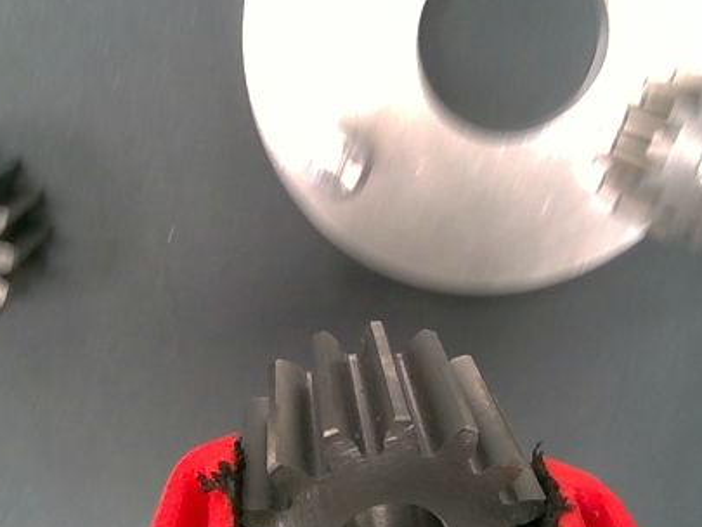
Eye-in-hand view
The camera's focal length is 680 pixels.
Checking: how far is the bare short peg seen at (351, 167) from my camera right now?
7.4 inches

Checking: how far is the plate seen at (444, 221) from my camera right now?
7.8 inches

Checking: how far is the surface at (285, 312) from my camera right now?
8.2 inches

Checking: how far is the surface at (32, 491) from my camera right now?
8.7 inches

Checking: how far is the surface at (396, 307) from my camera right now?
8.3 inches

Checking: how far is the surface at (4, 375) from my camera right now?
8.1 inches

